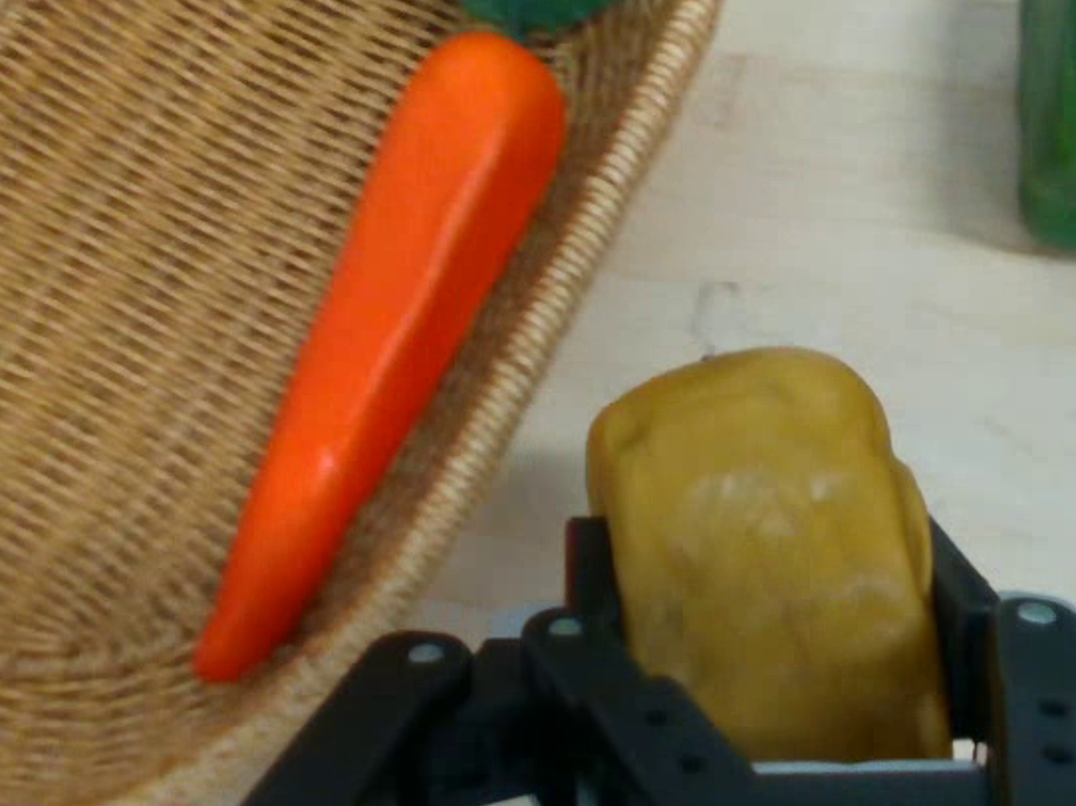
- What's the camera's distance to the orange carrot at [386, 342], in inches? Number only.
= 11.6
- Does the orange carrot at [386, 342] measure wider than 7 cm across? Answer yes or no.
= No
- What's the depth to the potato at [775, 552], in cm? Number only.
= 16.6
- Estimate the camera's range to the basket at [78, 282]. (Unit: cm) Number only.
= 34.2
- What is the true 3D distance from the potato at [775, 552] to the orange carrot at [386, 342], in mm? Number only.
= 152
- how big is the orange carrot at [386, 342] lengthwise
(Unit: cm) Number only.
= 16.5
